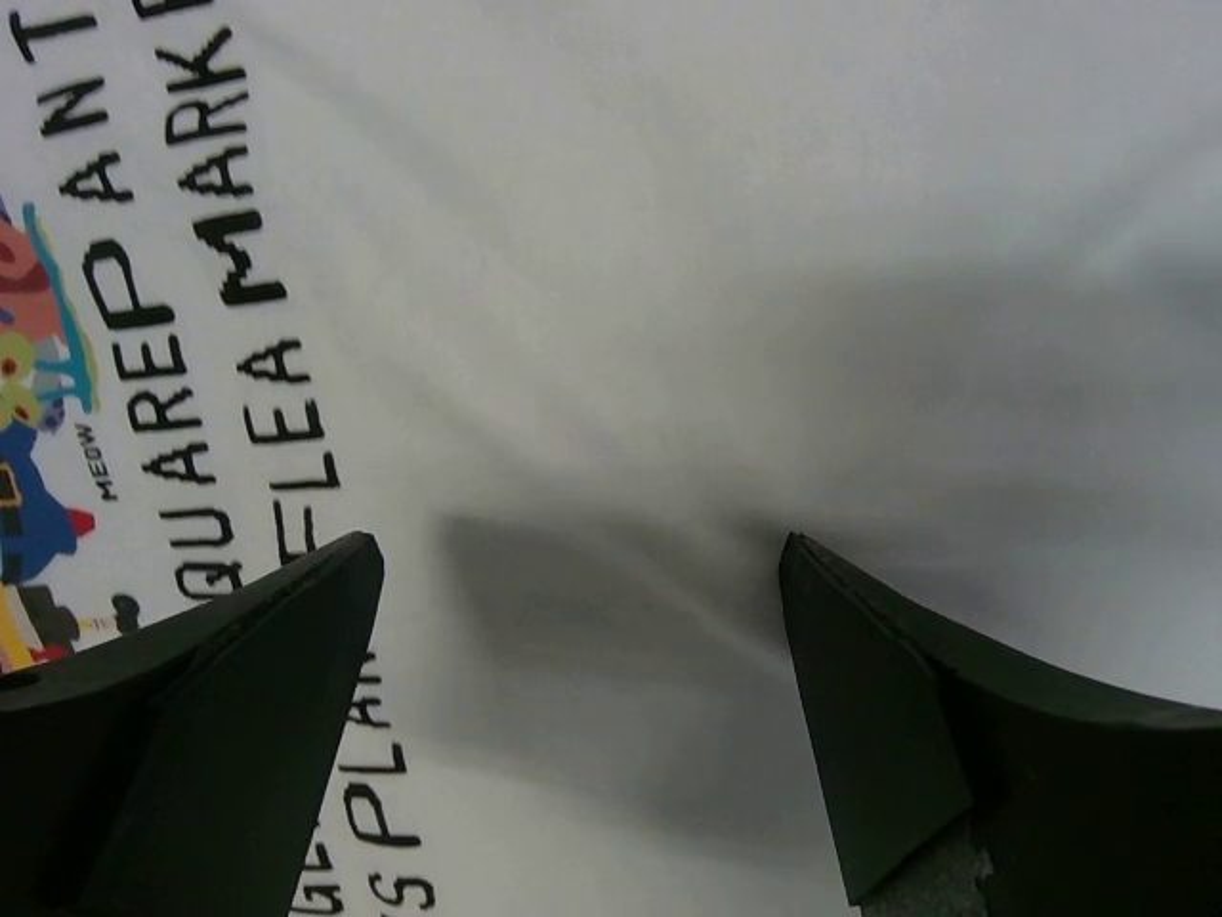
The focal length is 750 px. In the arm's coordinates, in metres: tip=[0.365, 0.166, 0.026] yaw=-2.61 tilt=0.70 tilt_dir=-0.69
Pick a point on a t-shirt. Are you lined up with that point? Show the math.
T-shirt: pixel (579, 297)
Spot straight below the gripper: (594, 538)
Offset right in the image ≈ -0.002 m
Offset up in the image ≈ 0.050 m
Image right, in the arm's axes = (cos(yaw), sin(yaw)) = (cos(-2.61), sin(-2.61)) = (-0.862, -0.507)
Image up, in the arm's axes = (-sin(yaw), cos(yaw)) = (0.507, -0.862)
Move = offset right × image right + offset up × image up = -0.002 × (-0.862, -0.507) + 0.050 × (0.507, -0.862) = (0.027, -0.042) m
Goal = tip + move = (0.365, 0.166) + (0.027, -0.042) = (0.392, 0.124) m
Length of the move = √(0.027² + (-0.042)²) = 0.050 m
Lined up (within 0.02 m)? 0.050 ≥ 0.02, so no
